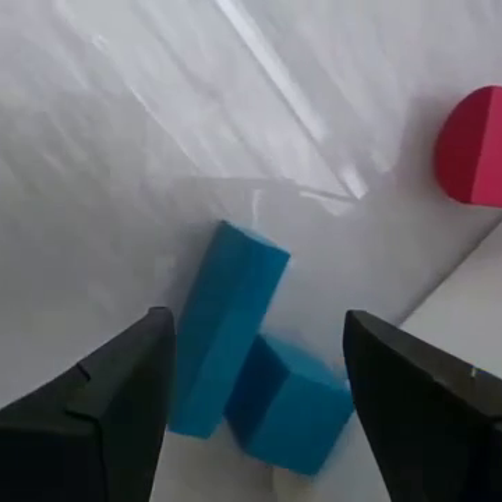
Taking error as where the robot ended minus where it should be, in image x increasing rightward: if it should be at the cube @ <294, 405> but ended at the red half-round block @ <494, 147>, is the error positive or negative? positive
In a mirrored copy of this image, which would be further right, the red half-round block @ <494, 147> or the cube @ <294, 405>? the cube
